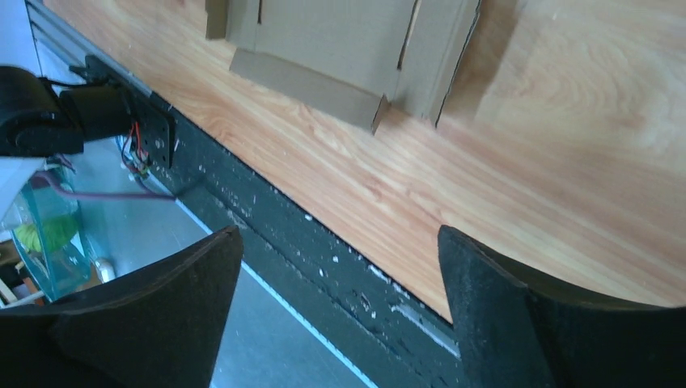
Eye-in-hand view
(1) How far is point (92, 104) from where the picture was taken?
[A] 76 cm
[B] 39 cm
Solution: [B]
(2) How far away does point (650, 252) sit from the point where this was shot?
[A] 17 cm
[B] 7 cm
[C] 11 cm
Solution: [A]
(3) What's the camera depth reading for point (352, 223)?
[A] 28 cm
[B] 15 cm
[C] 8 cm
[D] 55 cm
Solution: [A]
